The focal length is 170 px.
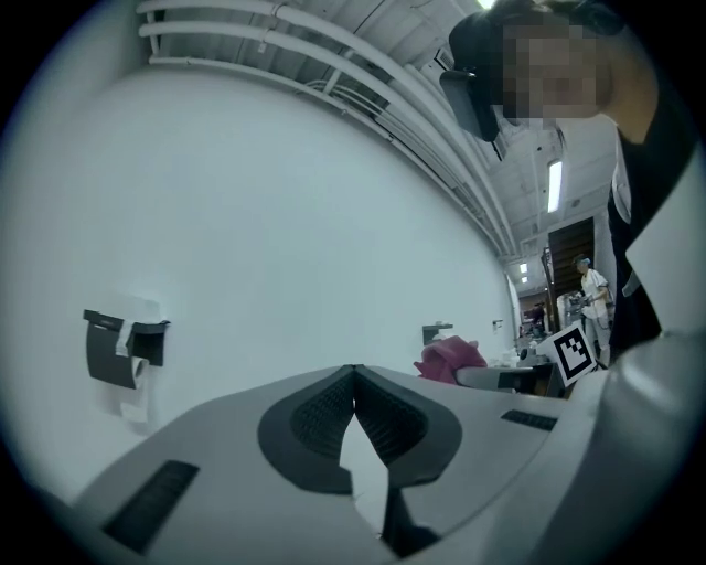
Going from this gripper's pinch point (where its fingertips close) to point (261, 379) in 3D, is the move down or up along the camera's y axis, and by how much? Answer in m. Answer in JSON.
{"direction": "down", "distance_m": 0.189}

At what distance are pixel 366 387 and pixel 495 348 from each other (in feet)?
7.927

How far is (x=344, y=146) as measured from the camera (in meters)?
0.835

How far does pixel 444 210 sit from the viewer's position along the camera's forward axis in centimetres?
148.2

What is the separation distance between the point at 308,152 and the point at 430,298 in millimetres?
982

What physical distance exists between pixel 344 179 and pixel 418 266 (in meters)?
0.603

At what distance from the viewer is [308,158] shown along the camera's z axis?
2.116 feet

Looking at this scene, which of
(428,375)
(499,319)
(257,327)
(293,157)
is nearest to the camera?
(428,375)

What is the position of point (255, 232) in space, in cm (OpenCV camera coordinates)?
(-28.1, -15.1, 44.7)

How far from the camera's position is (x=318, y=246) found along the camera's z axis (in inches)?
22.09

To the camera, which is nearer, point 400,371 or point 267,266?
point 267,266

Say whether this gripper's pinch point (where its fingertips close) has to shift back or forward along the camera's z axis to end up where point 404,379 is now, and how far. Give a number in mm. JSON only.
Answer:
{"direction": "back", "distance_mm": 25}

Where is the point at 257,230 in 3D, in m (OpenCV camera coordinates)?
(-0.277, -0.158, 0.452)

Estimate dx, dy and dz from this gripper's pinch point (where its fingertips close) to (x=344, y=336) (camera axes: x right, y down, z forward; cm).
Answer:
(-2.6, 12.0, 41.9)

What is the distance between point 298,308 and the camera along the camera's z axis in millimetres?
467

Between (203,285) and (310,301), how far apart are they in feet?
0.967

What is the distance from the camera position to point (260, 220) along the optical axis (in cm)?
46.5

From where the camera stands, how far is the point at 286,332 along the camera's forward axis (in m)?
0.429

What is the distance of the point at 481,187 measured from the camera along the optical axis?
4.834 ft

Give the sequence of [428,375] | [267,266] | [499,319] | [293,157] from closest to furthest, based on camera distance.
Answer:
[428,375] → [267,266] → [293,157] → [499,319]

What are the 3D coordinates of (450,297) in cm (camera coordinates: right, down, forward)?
(69.0, 10.0, 104.9)

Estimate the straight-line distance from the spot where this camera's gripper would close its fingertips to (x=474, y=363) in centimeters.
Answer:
16.8

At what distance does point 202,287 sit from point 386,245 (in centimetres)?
72.2

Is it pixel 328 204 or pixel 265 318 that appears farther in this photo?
pixel 328 204

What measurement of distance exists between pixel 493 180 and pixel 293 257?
2768mm

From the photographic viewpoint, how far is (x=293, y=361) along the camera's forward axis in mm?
419

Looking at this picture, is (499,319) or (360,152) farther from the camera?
(499,319)
